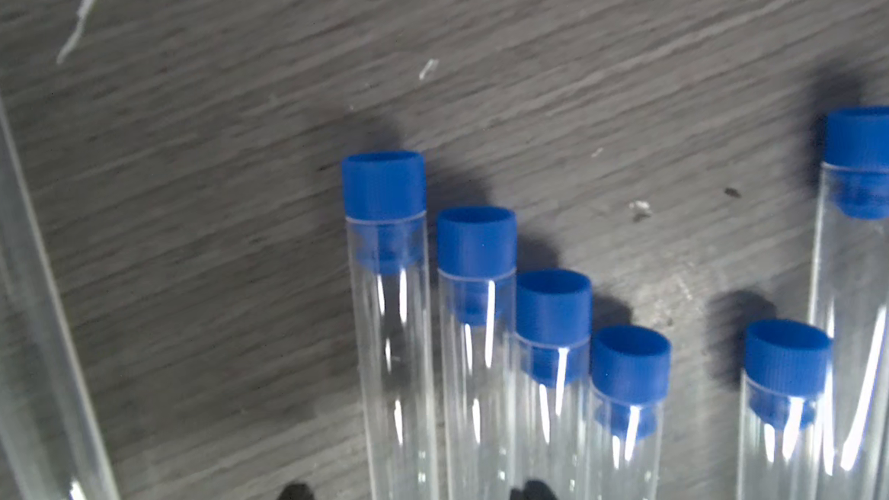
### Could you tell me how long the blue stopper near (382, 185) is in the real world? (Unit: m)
0.02

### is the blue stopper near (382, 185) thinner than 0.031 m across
yes

